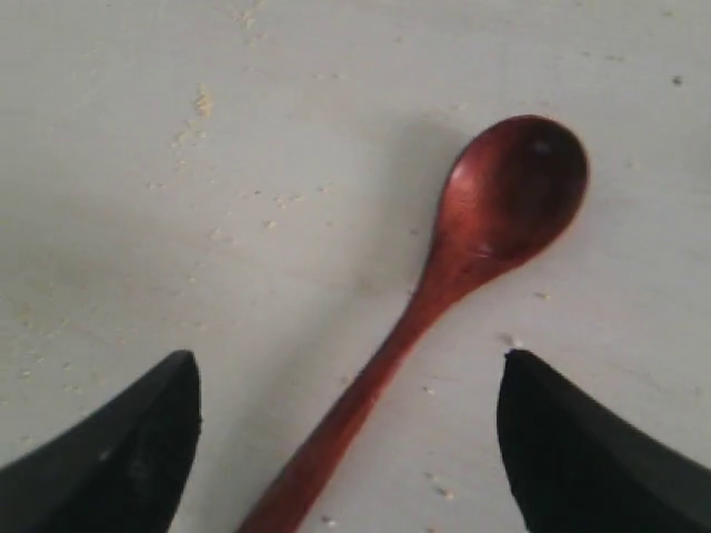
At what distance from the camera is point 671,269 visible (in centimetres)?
16.8

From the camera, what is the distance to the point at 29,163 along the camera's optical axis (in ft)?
0.841

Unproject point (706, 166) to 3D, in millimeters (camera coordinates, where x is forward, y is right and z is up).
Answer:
(175, 112, 25)

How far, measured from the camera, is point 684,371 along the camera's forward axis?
0.521ft

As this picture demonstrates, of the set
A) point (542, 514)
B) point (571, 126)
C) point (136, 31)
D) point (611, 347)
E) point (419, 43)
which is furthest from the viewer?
point (136, 31)

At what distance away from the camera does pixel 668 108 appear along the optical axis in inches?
7.26

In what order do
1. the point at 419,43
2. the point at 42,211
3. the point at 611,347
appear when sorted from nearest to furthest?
1. the point at 611,347
2. the point at 419,43
3. the point at 42,211

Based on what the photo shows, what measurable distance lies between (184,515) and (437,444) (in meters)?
0.088

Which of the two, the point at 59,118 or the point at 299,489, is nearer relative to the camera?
the point at 299,489

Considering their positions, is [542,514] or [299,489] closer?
[542,514]

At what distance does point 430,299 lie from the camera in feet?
0.587

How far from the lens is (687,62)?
18.8cm

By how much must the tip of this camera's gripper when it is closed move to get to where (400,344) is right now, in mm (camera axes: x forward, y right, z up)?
(61, 16, -2)

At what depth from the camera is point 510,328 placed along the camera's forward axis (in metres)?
0.175

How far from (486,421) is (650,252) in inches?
2.88

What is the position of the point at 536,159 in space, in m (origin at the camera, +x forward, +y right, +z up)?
(0.179, 0.059, 0.027)

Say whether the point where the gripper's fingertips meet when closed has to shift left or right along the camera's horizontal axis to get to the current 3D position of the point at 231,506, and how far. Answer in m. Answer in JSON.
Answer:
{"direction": "left", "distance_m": 0.039}

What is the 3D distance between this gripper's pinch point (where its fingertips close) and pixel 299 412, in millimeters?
72

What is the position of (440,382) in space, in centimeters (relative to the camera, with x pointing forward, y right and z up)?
(17.6, 2.8, -4.5)

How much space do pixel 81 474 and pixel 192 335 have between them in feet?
0.448

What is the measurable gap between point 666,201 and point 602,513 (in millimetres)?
127

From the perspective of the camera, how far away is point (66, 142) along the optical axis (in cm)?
25.5

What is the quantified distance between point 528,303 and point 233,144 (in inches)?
5.22

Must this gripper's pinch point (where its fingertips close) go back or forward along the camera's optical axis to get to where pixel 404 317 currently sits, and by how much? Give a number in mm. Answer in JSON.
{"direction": "forward", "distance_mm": 62}

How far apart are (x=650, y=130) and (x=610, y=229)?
37mm

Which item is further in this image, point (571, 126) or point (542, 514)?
point (571, 126)

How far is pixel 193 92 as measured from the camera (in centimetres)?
24.4
